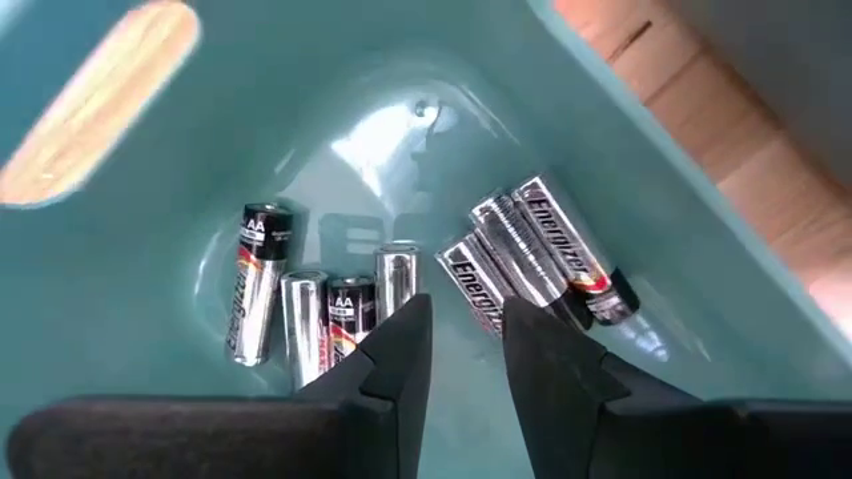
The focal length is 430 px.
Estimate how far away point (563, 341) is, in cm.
7.8
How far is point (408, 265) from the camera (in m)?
0.126
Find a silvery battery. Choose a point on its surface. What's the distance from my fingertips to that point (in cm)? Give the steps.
Where the fingertips would meet: pixel (470, 320), depth ≈ 11.0 cm
Silvery battery: pixel (397, 272), depth ≈ 12.5 cm
Forward = object depth - fingertip depth = 12.5 - 11.0 = 1.5 cm
Right of the fingertips ≈ -2.0 cm
Down from the fingertips ≈ -1.1 cm
Distance = √(forward² + right² + down²) = √(1.5² + (-2.0)² + (-1.1)²) = 2.7 cm
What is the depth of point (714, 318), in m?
0.122
